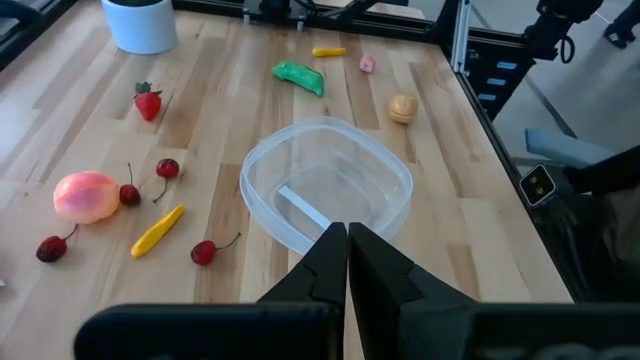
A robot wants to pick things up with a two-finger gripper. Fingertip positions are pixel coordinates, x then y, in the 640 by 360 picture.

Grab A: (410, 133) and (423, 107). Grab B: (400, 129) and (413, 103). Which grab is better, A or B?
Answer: B

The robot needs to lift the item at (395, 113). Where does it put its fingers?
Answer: [[376, 108], [425, 113]]

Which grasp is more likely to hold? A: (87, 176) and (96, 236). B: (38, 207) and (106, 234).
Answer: A

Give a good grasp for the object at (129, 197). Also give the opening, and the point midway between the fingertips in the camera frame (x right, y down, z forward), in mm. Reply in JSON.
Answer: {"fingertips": [[50, 196], [115, 224]], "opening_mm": 77, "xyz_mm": [-241, 27, 322]}

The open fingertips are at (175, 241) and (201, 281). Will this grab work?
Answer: No

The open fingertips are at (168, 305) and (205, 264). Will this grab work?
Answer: No

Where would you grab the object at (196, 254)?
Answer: [[195, 240], [215, 270]]

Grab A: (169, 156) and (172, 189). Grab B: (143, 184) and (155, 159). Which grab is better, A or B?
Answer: A

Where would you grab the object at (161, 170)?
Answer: [[143, 172], [194, 174]]

